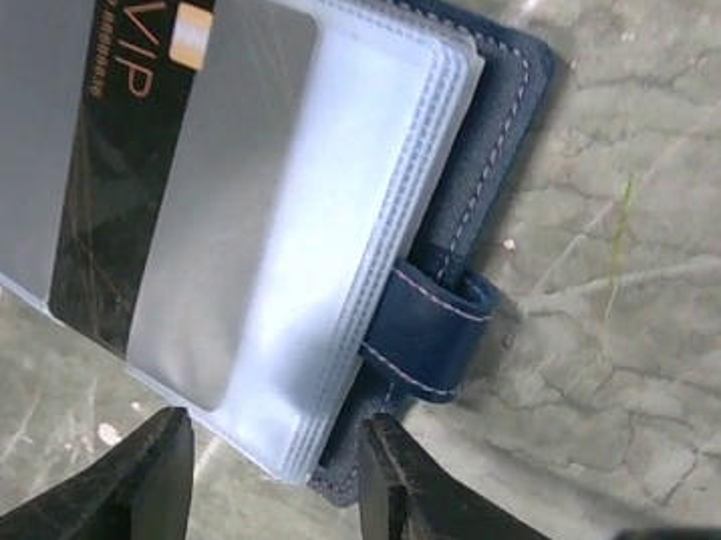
(1) How much approach distance remains between the fingertips and the card holder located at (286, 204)? Tell me briefly.
Solution: The card holder: 3.3 centimeters.
(2) Tool tip moves 10 centimeters along its heading. Still short of the dark card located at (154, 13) afterwards? Return a boolean.
Solution: false
(3) In this picture, the dark card is left of the gripper or right? Tell me briefly.
Solution: The answer is left.
